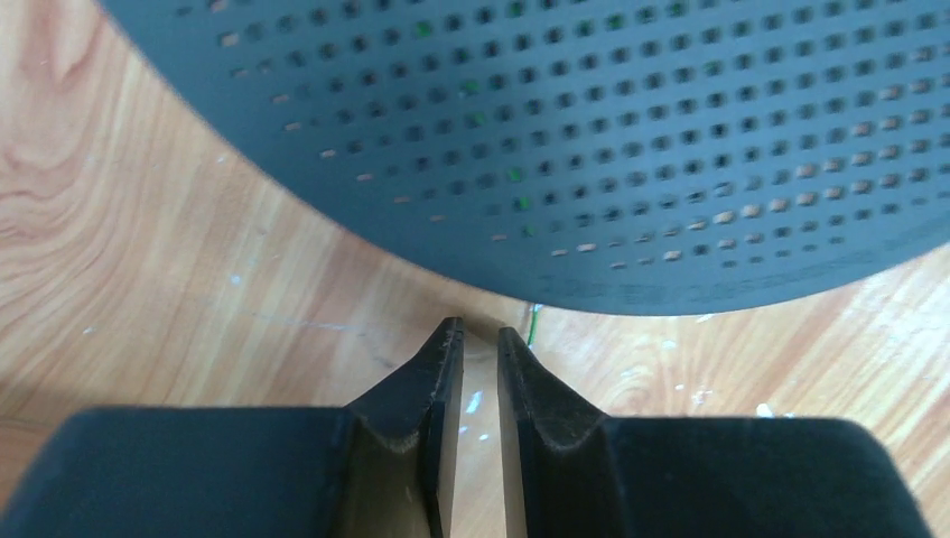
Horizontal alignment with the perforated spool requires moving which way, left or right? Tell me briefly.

Right for the perforated spool.

